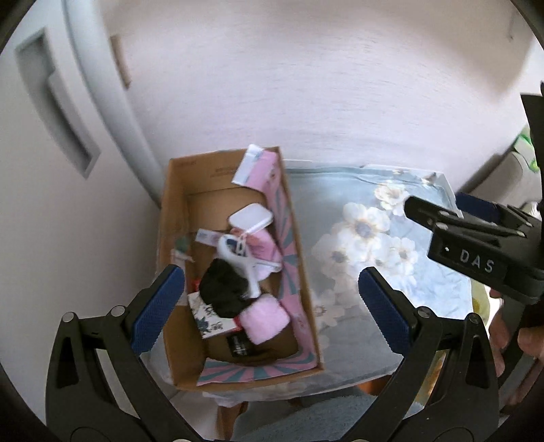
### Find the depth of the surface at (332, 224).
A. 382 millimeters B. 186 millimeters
A

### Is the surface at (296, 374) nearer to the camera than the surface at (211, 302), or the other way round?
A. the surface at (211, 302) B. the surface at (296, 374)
B

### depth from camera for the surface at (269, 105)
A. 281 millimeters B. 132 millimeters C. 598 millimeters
A

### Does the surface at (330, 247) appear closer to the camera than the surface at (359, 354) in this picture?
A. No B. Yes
A

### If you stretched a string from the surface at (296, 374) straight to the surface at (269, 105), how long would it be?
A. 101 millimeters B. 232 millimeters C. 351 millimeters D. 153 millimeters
C

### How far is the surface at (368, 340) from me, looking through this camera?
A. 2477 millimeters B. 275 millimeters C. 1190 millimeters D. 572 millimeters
B

